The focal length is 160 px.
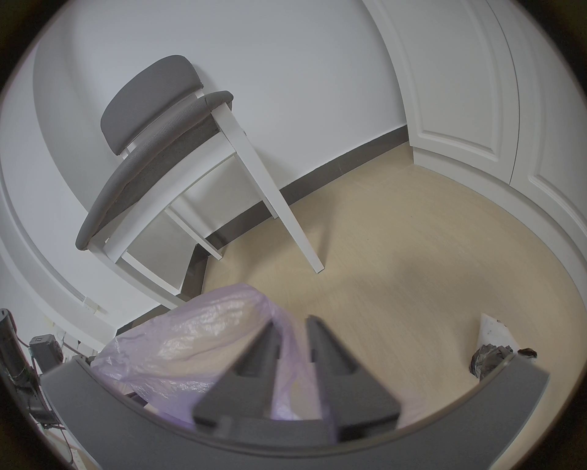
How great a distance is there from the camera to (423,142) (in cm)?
41.9

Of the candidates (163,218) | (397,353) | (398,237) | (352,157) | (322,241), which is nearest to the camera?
(397,353)

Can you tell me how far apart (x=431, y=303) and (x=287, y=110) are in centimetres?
74.1

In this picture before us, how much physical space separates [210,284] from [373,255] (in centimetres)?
61.9

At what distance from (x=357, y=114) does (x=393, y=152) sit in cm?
27.9

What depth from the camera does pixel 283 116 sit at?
522 millimetres

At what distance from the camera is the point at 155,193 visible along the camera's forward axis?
0.625ft

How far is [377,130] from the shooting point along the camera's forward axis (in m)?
0.637

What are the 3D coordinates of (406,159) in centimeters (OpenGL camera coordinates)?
(52.5, 34.8, -59.1)

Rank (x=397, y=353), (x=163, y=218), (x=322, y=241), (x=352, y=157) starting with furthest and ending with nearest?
(x=352, y=157) > (x=163, y=218) > (x=322, y=241) > (x=397, y=353)

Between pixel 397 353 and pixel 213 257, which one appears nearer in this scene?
pixel 397 353

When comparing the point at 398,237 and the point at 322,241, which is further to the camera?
the point at 322,241

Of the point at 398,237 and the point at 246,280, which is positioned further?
the point at 246,280

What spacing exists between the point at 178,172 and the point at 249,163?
0.364 feet

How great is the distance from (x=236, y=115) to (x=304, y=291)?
0.642 m

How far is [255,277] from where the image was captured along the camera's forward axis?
0.519 m

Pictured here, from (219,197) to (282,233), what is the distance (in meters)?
0.314

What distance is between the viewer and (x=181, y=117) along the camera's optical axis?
0.467 ft

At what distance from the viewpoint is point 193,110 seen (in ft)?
0.473

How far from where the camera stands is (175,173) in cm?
19.3

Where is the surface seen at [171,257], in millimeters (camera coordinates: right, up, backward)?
(-490, -91, -542)

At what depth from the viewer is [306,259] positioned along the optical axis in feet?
1.566

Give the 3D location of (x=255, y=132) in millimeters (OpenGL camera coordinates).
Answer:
(-142, 395, -534)
